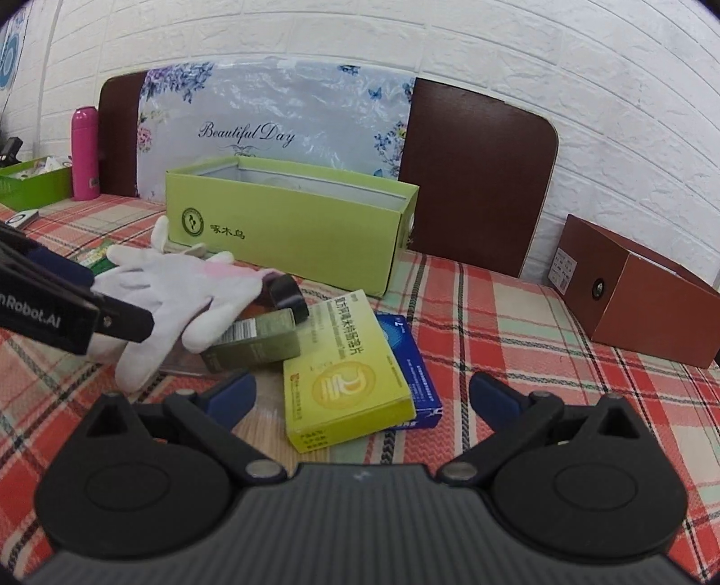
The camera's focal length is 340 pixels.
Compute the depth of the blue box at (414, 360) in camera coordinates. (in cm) 23.2 cm
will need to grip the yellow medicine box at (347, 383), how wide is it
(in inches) 2.6 in
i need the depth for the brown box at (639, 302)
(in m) 0.280 m
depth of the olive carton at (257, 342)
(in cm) 19.1 cm
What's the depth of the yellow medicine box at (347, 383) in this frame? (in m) 0.177 m
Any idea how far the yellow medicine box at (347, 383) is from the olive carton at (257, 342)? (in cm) 5.9 cm
